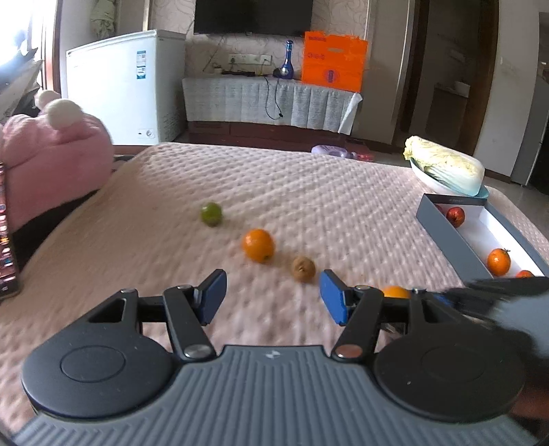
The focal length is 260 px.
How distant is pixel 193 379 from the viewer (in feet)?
0.153

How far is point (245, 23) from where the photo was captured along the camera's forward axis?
1559mm

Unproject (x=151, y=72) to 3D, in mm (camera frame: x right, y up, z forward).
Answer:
(-772, 892, 1293)

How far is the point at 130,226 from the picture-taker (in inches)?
10.92

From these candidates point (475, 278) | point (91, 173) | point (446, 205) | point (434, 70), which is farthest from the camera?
point (434, 70)

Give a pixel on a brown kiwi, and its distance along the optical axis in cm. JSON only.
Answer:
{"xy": [303, 269], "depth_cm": 23.2}

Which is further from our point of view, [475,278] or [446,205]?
[446,205]

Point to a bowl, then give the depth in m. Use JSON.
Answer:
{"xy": [431, 182], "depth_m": 0.419}

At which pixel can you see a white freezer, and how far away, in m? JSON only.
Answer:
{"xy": [117, 86], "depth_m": 1.314}

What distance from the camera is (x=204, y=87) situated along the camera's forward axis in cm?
155.8

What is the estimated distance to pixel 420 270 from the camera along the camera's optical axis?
26.1 cm

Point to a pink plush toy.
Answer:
[51,161]

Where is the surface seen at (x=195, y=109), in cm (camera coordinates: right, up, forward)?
(-56.4, 75.4, 165.9)

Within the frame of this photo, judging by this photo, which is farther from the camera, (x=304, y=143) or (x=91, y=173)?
(x=304, y=143)

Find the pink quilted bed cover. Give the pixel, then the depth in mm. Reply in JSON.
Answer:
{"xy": [308, 192], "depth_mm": 387}

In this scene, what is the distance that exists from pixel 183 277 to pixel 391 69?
86.91 inches

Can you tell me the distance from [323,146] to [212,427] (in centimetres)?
175.7

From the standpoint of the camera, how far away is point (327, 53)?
4.525 ft

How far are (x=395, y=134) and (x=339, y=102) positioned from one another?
83.1 centimetres

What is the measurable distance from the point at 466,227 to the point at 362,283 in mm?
256

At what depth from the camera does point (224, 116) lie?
5.542 feet

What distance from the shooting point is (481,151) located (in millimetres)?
1998

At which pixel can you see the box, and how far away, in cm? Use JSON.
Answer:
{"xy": [446, 237], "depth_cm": 28.1}
